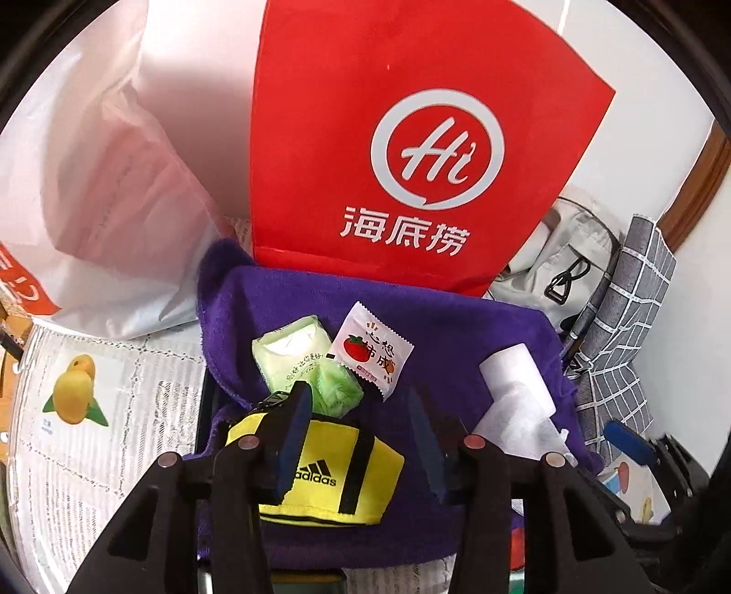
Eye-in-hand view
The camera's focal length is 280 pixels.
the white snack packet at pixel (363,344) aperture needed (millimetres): 62
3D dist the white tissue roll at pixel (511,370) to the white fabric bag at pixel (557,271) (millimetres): 130
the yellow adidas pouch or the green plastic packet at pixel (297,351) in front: yellow adidas pouch
